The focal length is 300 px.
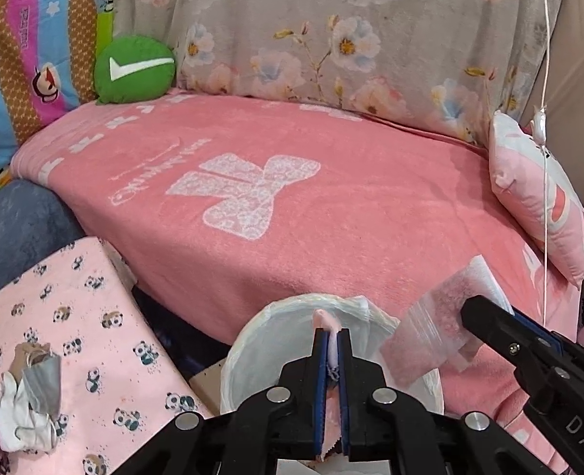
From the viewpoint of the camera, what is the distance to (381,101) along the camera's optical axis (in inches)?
31.91

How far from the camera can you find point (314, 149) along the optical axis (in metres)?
0.65

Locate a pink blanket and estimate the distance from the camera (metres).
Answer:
(309, 216), 0.472 metres

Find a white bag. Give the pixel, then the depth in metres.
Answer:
(251, 361), 0.314 metres

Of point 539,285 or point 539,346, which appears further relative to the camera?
point 539,285

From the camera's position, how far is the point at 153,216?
17.65 inches

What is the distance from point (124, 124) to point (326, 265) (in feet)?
2.53

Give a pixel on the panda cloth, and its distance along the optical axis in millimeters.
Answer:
(102, 332), 328 millimeters

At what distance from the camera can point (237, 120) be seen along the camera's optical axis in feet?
2.56

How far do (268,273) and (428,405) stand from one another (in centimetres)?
26.4

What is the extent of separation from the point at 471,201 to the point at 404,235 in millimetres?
227

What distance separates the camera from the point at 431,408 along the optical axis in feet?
0.90

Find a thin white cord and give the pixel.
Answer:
(544, 115)

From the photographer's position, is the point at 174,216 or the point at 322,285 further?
the point at 174,216

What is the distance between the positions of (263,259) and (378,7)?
74.7 centimetres

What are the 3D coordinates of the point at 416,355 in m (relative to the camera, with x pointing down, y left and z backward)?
(0.062, -0.065, -0.139)

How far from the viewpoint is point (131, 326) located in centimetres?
34.2

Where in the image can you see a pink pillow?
(538, 197)

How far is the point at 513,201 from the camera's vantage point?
18.22 inches

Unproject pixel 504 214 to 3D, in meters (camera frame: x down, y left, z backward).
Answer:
(-0.061, -0.459, -0.528)

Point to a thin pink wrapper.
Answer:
[325, 318]

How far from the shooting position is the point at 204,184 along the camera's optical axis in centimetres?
51.7

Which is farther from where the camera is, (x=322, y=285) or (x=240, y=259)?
(x=240, y=259)
